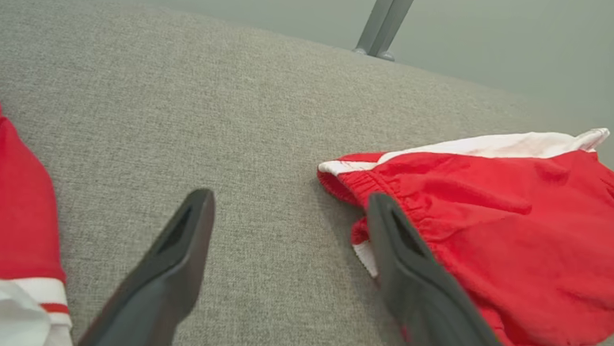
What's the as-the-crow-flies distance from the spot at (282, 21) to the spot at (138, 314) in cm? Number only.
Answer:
60.1
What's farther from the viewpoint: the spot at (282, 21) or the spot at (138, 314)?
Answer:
spot at (282, 21)
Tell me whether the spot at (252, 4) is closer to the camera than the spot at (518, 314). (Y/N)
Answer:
N
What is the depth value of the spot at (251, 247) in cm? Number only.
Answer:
19.2
